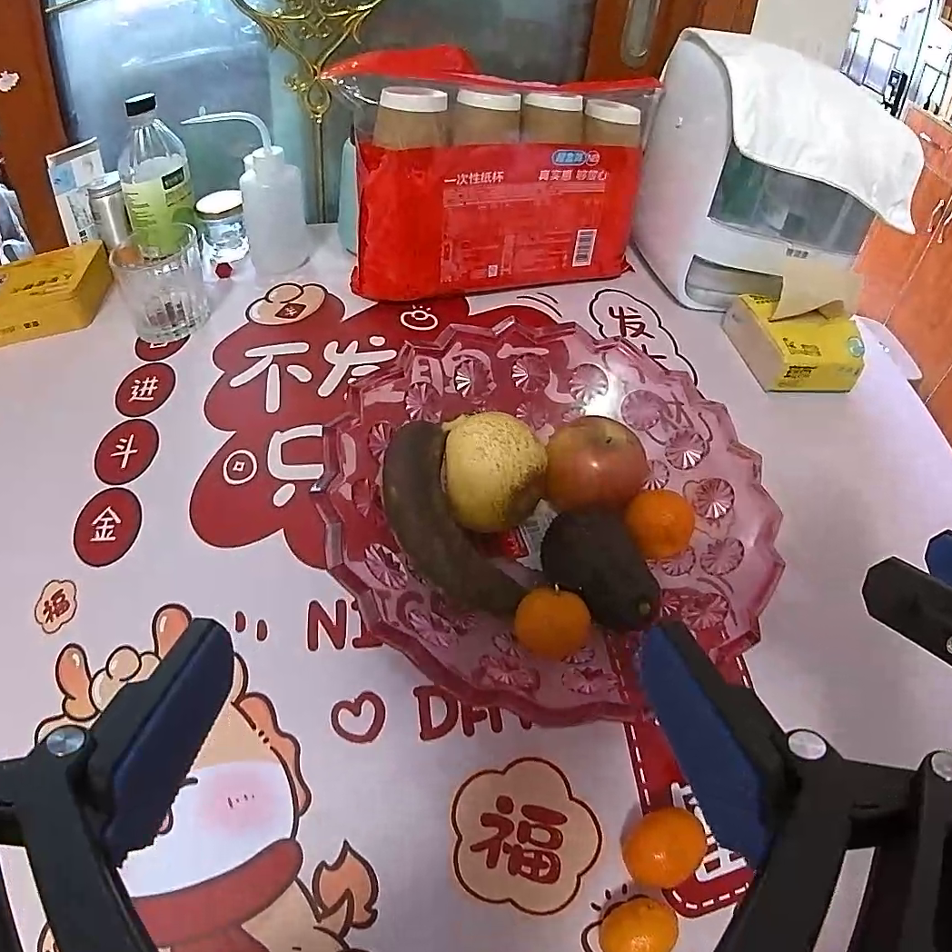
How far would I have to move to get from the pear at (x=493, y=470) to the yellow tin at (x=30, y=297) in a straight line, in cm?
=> 48.6cm
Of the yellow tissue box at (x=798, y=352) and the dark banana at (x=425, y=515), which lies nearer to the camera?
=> the dark banana
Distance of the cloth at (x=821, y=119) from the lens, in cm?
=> 33.5cm
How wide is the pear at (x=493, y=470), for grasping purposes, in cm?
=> 5.8cm
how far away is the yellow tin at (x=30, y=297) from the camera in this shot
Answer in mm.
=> 434mm
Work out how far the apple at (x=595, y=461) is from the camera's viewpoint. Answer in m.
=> 0.324m
